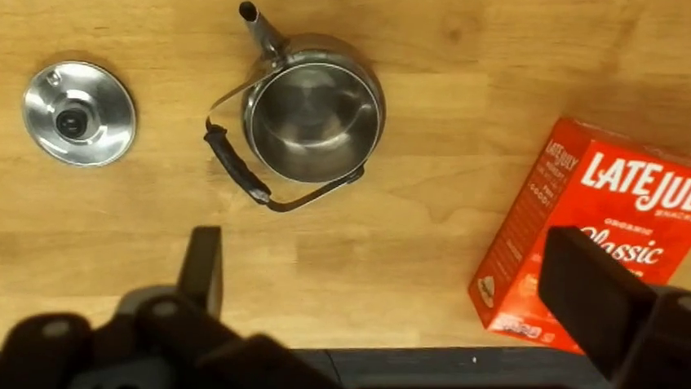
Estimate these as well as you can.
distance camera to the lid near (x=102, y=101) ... 48.1 cm.
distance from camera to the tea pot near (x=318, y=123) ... 52.3 cm.
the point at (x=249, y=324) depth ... 62.0 cm.
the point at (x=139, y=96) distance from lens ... 49.5 cm.
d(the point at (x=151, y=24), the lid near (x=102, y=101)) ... 7.6 cm.
